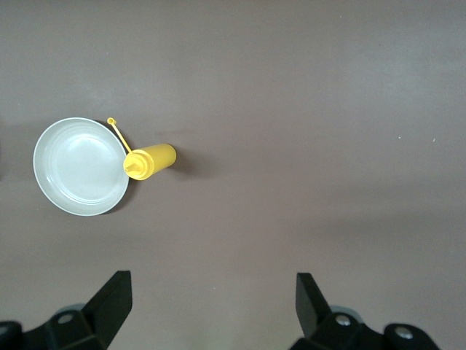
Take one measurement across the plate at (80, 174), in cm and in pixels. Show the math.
Physical size ≈ 19.9 cm
Edge pixels: (74, 117), (85, 215)
Size in pixels = √((85 - 74)² + (215 - 117)²) = 99 px
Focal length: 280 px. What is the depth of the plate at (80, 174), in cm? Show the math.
Depth = focal length · physical size / size in pixels = 280 · 19.9 / 99 = 56.3 cm
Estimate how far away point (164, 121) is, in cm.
55.9
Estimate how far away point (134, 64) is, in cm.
54.3
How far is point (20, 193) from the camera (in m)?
0.605
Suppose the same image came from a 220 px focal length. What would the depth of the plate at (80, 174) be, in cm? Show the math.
Depth = focal length · physical size / size in pixels = 220 · 19.9 / 99 = 44.2 cm
